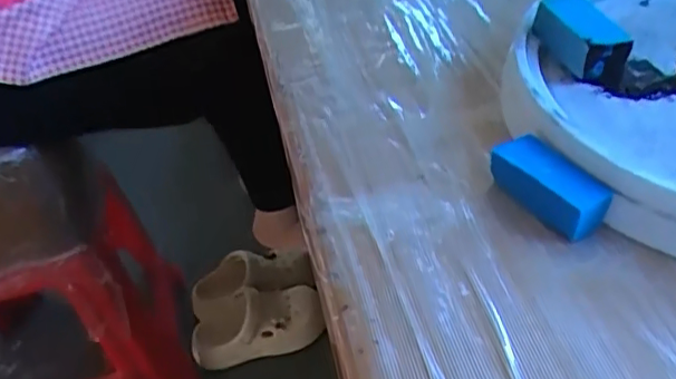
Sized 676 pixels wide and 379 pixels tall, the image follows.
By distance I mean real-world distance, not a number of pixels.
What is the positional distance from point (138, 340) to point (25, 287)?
0.19m

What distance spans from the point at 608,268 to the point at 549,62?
0.15 m

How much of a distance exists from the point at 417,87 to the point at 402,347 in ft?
0.72

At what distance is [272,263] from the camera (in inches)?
49.81

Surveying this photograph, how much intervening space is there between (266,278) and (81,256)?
1.348 feet

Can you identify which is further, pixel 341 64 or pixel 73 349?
pixel 73 349

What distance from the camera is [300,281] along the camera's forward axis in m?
1.23

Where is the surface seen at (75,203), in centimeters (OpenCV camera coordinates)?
(-35.4, 1.9, 85.9)

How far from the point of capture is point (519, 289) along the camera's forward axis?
318mm

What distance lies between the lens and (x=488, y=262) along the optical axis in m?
0.33

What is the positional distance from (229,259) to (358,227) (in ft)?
3.11

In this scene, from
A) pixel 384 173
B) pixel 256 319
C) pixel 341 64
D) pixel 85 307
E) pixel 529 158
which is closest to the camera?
pixel 529 158

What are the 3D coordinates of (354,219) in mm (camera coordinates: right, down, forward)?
(9, 17, 361)

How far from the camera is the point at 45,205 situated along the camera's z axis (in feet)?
2.75

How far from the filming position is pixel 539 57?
418mm

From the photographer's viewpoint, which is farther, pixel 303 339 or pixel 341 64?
pixel 303 339

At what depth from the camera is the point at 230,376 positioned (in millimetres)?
1210

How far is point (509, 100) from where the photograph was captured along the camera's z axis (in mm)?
404

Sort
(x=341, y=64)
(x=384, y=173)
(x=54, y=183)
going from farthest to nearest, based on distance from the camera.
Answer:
(x=54, y=183) > (x=341, y=64) > (x=384, y=173)

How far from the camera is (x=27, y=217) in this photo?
0.84 meters

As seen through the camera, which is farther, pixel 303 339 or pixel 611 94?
pixel 303 339

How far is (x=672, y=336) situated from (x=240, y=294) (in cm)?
95.4

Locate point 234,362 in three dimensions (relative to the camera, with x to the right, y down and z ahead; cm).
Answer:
(-19.5, 32.8, 120.7)
